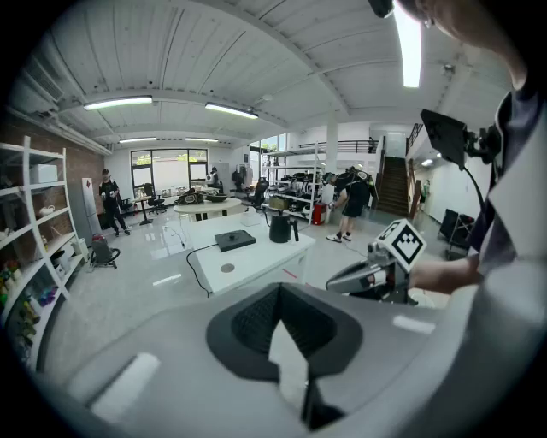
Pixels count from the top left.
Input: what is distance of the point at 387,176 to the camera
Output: 4.641 meters
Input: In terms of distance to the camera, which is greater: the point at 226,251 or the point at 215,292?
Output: the point at 226,251
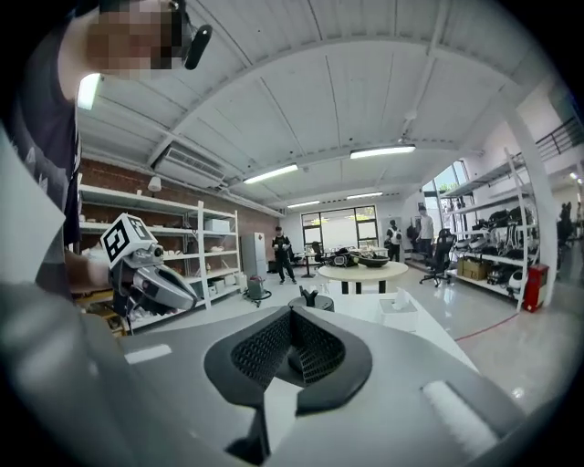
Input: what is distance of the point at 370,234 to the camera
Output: 5.297 meters
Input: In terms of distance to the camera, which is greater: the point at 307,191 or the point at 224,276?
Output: the point at 307,191
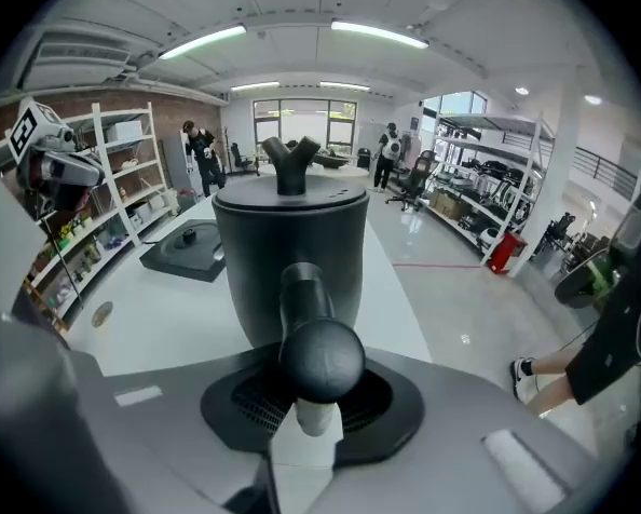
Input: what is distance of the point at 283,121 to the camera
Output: 4.387 meters
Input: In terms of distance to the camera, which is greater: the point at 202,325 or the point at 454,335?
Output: the point at 454,335
